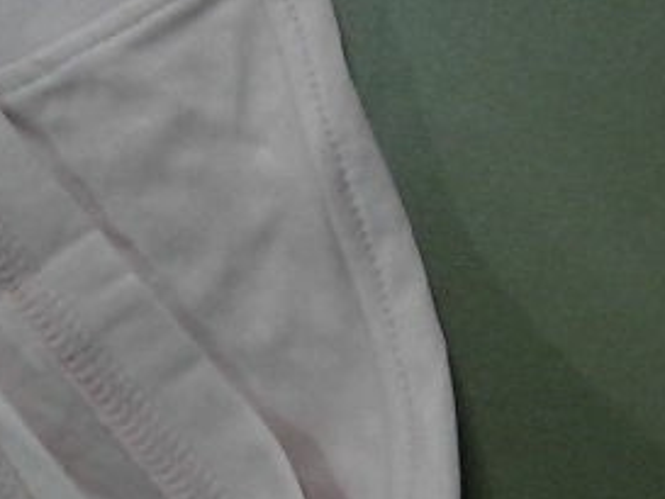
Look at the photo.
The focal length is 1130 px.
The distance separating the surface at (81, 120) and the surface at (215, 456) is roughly 2.3 inches.
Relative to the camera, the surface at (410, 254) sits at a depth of 7.1 inches.
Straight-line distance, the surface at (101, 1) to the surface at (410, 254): 2.6 inches.
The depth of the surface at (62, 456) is 7.1 inches.
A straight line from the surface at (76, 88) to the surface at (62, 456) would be 2.3 inches long.
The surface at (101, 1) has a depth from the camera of 7.3 inches.
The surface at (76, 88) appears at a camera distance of 7.3 inches.
